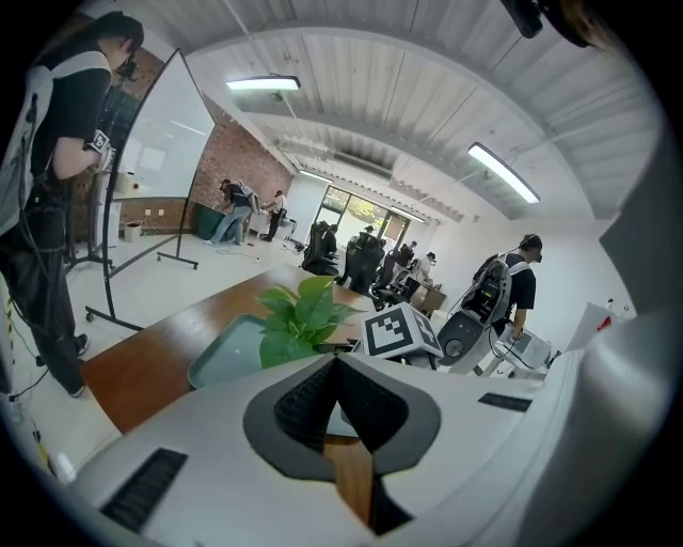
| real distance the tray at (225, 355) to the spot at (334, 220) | 5.0 metres |
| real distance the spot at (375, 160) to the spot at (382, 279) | 3.0 metres |
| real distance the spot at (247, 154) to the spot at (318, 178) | 2.3 metres |
